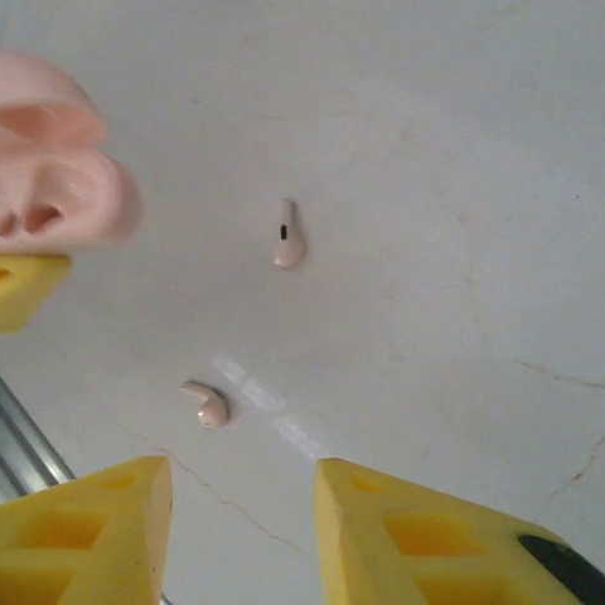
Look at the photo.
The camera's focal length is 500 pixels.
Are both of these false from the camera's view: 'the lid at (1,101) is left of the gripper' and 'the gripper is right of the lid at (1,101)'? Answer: No
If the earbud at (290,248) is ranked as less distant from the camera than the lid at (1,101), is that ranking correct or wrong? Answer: Wrong
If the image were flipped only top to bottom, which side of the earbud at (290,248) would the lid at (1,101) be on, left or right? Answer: Left
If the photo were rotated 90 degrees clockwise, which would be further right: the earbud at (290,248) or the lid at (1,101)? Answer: The lid
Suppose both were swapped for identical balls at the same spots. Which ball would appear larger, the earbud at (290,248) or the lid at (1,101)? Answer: The lid
